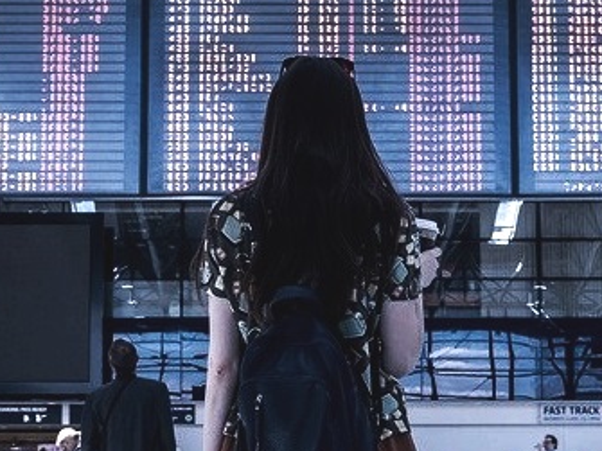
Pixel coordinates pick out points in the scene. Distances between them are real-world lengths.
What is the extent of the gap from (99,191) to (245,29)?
1.42m

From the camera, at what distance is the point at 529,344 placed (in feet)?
115

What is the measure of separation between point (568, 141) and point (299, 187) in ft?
25.6

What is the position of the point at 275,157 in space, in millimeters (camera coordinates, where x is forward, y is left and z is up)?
(2709, 43, 117)

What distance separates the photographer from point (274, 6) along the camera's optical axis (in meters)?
10.4

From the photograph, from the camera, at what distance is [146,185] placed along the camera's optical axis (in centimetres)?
1021

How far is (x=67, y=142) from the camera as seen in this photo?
1025cm

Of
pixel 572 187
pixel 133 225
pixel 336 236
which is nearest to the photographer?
pixel 336 236

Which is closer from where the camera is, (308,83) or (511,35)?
(308,83)

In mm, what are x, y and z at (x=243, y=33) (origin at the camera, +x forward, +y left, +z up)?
(10357, 375, 1255)

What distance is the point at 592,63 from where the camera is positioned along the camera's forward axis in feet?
34.0

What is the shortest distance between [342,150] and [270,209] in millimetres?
166

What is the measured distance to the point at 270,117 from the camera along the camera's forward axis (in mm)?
2772

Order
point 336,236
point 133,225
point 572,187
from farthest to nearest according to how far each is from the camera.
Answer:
point 133,225 → point 572,187 → point 336,236

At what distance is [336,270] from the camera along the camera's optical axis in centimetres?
260

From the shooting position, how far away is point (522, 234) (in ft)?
118

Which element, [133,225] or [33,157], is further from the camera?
[133,225]

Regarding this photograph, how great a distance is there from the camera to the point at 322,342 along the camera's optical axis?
8.04ft

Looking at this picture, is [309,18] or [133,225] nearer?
[309,18]

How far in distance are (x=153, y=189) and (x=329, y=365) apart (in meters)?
7.82

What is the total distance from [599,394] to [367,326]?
32530 millimetres

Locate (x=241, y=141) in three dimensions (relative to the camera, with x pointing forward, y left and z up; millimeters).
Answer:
(10233, 383, 545)

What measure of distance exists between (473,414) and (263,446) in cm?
3102
